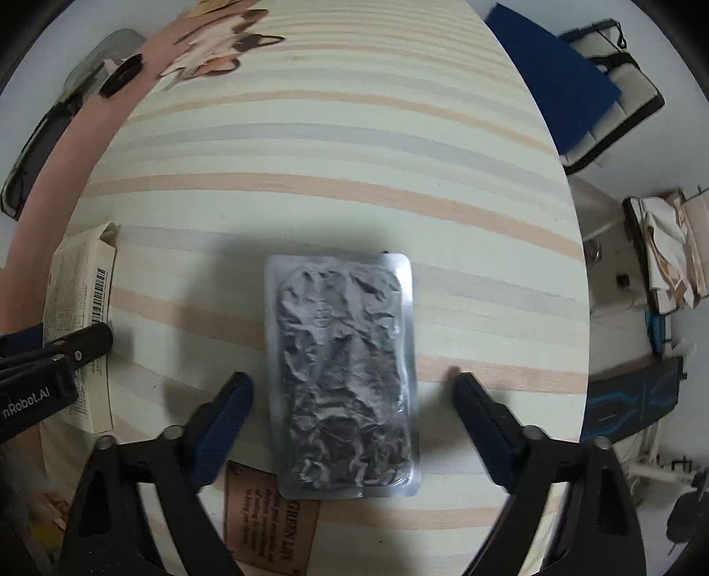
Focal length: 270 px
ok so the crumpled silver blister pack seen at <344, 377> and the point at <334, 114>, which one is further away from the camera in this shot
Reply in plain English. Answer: The point at <334, 114>, I'd say.
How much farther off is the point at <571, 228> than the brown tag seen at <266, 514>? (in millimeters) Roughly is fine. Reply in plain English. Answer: It's 24 mm farther away.
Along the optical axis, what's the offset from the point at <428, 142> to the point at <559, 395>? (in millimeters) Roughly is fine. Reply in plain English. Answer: Around -21 mm, I think.
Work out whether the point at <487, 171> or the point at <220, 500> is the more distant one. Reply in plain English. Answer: The point at <487, 171> sits farther back.
